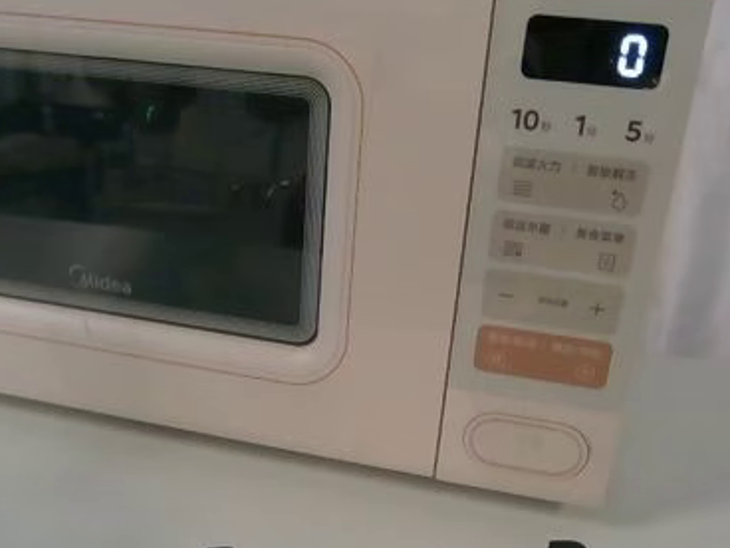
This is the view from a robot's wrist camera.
Give the depth of the spot at pixel <46, 247> relative to the camera. (in centimeters)
39.6

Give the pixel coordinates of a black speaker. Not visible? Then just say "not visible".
not visible

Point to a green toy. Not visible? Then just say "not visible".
not visible

